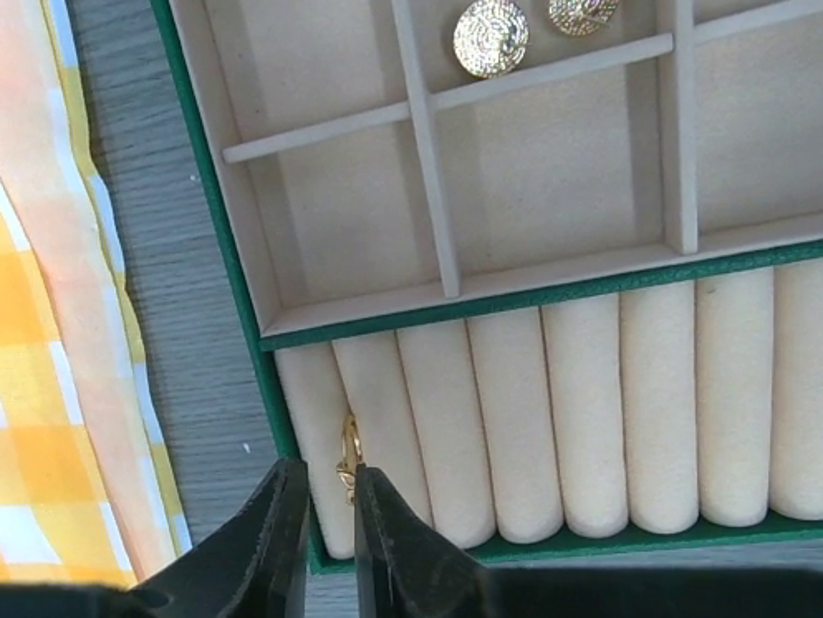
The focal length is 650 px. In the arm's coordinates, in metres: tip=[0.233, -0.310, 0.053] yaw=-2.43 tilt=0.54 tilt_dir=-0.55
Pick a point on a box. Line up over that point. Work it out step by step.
Box: at (684, 141)
Going straight down, the gripper lands at: (346, 436)
Offset right in the picture ≈ 0.071 m
Offset up in the picture ≈ 0.073 m
Picture right, in the arm's axes = (cos(yaw), sin(yaw)) = (cos(-2.43), sin(-2.43)) = (-0.757, -0.653)
Picture up, in the arm's axes = (-sin(yaw), cos(yaw)) = (0.653, -0.757)
Move = offset right × picture right + offset up × picture up = 0.071 × (-0.757, -0.653) + 0.073 × (0.653, -0.757) = (-0.006, -0.102) m
New position = tip + move = (0.233, -0.310) + (-0.006, -0.102) = (0.227, -0.412) m
Length of the move = √((-0.006)² + (-0.102)²) = 0.102 m
Lined up before moving (within 0.02 m)? 0.102 ≥ 0.02, so no
